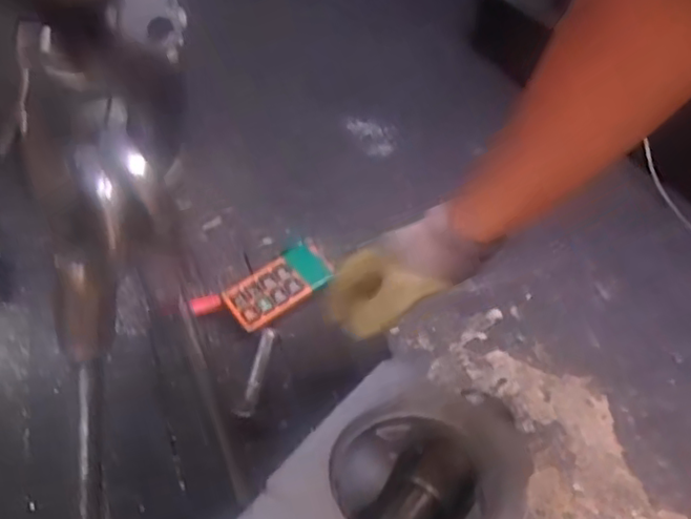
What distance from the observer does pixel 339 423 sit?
0.631 metres

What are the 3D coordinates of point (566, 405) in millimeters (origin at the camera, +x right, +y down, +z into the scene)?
(407, 268, 1224)

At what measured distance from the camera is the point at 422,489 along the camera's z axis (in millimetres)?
655

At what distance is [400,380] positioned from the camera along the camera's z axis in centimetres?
67.0

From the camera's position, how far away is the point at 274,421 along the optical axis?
0.833 m

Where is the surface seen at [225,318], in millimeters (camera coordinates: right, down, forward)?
(-169, 83, 933)

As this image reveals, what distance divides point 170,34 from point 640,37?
4.120 ft

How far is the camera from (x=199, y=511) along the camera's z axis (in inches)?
29.38

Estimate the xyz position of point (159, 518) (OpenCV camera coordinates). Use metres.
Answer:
(-0.206, 0.286, 0.735)

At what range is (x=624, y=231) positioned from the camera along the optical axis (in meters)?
1.479

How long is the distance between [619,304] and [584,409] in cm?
30.4

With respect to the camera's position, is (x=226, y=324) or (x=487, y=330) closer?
(x=226, y=324)

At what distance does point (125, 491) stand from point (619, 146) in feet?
2.040

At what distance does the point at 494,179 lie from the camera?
0.515 meters

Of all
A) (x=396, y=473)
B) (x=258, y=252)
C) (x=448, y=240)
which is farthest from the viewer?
(x=258, y=252)

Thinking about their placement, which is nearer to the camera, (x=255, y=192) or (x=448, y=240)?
(x=448, y=240)

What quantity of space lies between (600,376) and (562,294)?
21.8cm

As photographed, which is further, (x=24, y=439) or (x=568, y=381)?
(x=568, y=381)

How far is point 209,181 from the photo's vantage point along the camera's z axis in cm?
171.4

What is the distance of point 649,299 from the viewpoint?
1.405 metres

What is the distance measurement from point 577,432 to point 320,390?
0.551 meters

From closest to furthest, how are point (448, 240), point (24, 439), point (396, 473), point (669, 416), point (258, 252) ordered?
point (448, 240) → point (396, 473) → point (24, 439) → point (669, 416) → point (258, 252)

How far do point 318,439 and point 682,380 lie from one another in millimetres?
940
